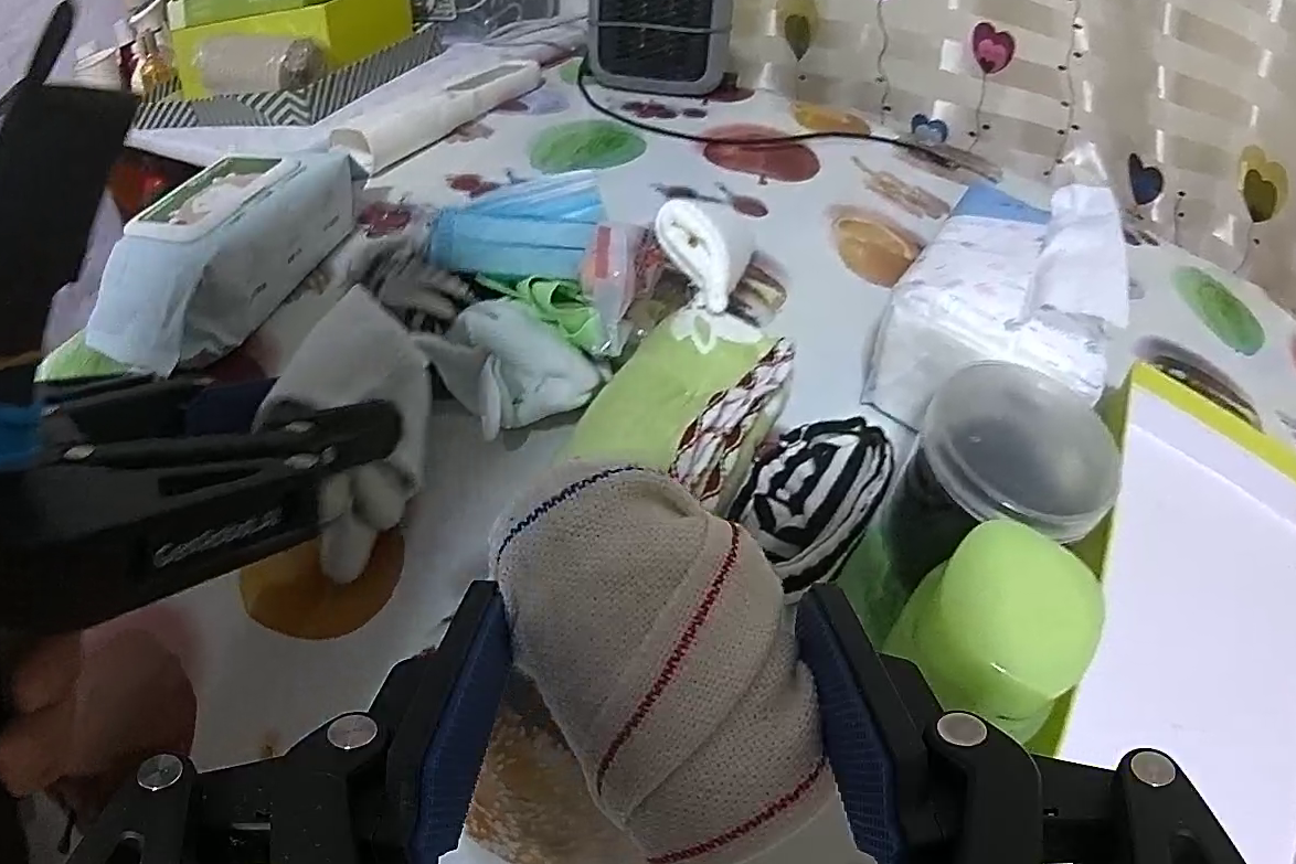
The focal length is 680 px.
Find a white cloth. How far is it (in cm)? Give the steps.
Pixel: (704, 237)
Opposite edges: (678, 200), (736, 283)
Size in the image = sqrt((736 - 678)**2 + (283 - 200)**2) = 101 px
Actual size ~ 3.8 cm
Distance from the camera = focal length * actual size / size in the image = 680 * 3.8 / 101 = 25.6 cm
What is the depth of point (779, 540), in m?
0.20
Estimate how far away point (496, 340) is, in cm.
23.0
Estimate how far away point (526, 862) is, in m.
0.15
